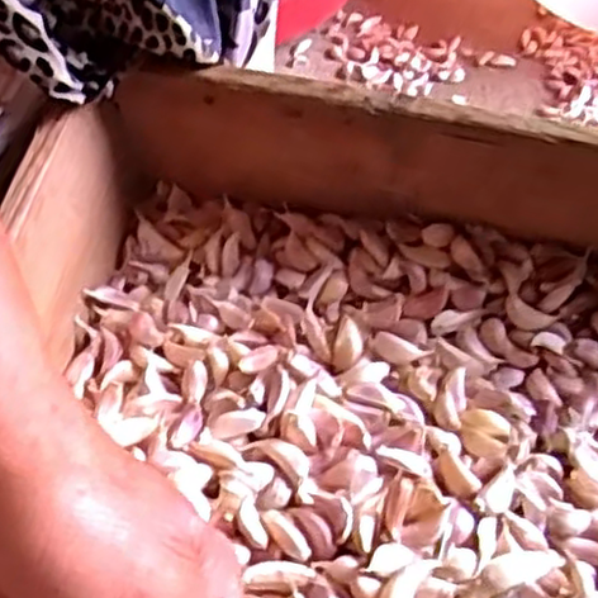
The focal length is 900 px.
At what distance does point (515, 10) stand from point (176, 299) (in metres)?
0.678

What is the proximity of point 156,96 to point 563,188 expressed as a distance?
0.175m

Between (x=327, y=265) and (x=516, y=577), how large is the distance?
154 millimetres

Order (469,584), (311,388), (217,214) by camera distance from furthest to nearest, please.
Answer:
(217,214) → (311,388) → (469,584)

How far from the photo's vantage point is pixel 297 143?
384 mm

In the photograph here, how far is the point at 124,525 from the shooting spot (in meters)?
0.252

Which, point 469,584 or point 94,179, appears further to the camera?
point 94,179

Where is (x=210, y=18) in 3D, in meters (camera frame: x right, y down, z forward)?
(-0.036, -0.115, 0.364)

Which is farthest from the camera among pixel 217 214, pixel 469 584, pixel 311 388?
pixel 217 214

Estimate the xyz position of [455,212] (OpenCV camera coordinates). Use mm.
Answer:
(69, -38, 394)

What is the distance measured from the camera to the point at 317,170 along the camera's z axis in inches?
15.56

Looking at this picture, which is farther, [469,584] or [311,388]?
[311,388]

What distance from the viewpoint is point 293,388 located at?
37.4 cm

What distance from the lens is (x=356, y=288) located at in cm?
40.5

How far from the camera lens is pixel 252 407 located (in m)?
0.361

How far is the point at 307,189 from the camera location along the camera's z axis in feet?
1.340

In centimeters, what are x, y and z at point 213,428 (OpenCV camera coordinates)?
(-3.4, 5.1, 36.0)

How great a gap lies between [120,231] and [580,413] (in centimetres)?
22.4

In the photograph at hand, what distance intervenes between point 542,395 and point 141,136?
21.3 centimetres

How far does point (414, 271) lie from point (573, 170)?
0.083 meters

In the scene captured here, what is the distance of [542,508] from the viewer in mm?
343

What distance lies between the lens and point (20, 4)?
1.048 ft
